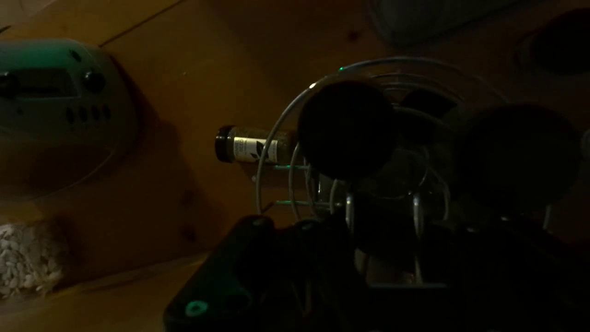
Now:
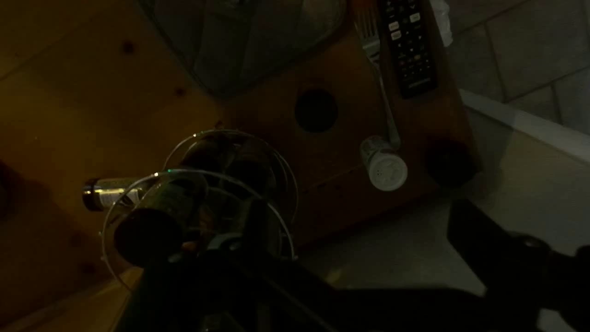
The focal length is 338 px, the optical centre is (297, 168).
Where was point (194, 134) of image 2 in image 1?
hidden
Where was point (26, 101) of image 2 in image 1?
[186, 32]
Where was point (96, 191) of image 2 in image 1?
[230, 137]
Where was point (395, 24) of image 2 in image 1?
out of view
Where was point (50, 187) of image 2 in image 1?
[180, 132]
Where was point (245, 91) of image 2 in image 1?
[436, 42]
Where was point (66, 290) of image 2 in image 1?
[161, 255]
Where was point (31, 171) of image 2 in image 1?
[168, 111]
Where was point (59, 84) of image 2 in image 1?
[224, 15]
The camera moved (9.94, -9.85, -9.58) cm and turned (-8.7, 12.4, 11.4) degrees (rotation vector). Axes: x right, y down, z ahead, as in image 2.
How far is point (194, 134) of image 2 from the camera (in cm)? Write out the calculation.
Same point in image 1: hidden, so can't triangulate
Estimated depth ≈ 45.0 cm
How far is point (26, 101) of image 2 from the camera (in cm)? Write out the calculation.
Same point in image 1: (186, 32)
Lens distortion: small
Corrected for the turn = (186, 32) rotated by (8.7, -12.4, -11.4) degrees = (48, -14)
Shift in y = -14 - 101 = -115 px
Pixels from centre = -14 - 168 = -182 px
Depth = (focal length · move down - pixels from centre · move ahead) / shift = (338 · (-9.85) - (-182) · (-9.58)) / (-115) = (-3329.3 - 1743.56) / (-115) = -5072.86 / (-115) = 44.1 cm
